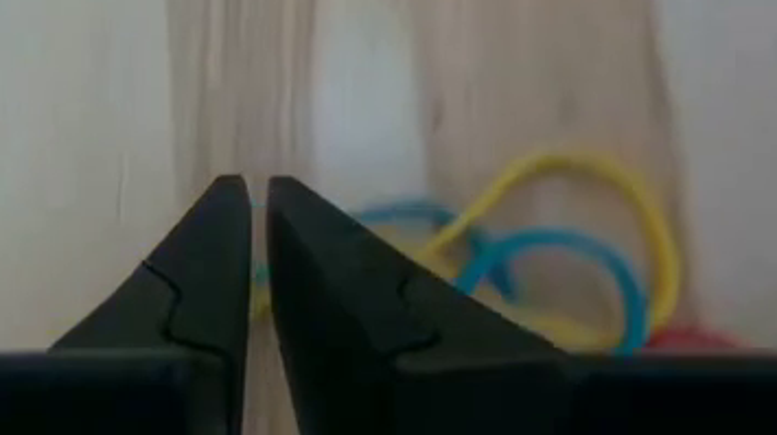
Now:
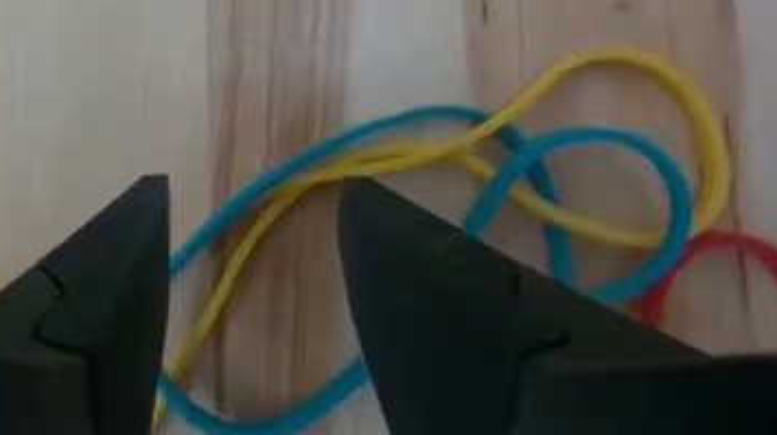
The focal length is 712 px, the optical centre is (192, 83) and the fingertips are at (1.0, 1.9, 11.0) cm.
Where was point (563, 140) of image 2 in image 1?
[523, 243]
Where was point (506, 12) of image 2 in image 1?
[458, 118]
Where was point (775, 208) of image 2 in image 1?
[728, 306]
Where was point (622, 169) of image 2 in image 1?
[578, 270]
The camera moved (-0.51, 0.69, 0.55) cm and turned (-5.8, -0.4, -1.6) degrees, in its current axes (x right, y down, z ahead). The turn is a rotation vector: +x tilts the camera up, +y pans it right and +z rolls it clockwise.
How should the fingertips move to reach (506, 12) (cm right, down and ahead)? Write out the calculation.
Same point in image 1: (458, 118)
Lens distortion: small
Without the rotation = (458, 118) rotated by (5.8, 0.4, 1.6) degrees = (464, 53)
Shift in x = 464 - 506 = -42 px
Pixels from centre = 464 - 192 = 272 px
Depth = (focal length * move right - pixels from centre * move ahead) / shift = (712 * (-0.51) - 272 * 0.55) / (-42) = (-363.12 - 149.6) / (-42) = -512.72 / (-42) = 12.2 cm
Right of the camera = (x - centre x) * depth / focal length = (506 - 192) * 12.2 / 712 = 5.4 cm
Down from the camera = (y - centre y) * depth / focal length = (12 - 83) * 12.2 / 712 = -1.2 cm
From the fingertips = (right, down, depth) - fingertips = (5.4, -1.2, 12.2) - (1.0, 1.9, 11.0) = (4.4, -3.1, 1.2) cm
Between the fingers? no
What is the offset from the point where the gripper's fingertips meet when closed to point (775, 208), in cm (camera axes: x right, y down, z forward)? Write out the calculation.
Same point in image 1: (728, 306)
Lens distortion: small
Without the rotation = (728, 306) rotated by (5.8, 0.4, 1.6) degrees = (716, 244)
Shift in x = 716 - 775 = -59 px
Pixels from centre = 716 - 192 = 524 px
Depth = (focal length * move right - pixels from centre * move ahead) / shift = (712 * (-0.51) - 524 * 0.55) / (-59) = (-363.12 - 288.2) / (-59) = -651.32 / (-59) = 11.0 cm
Right of the camera ≈ 9.2 cm
Down from the camera ≈ 2.0 cm
From the fingertips = (right, down, depth) - fingertips = (9.2, 2.0, 11.0) - (1.0, 1.9, 11.0) = (8.2, 0.1, 0.0) cm
Between the fingers? no
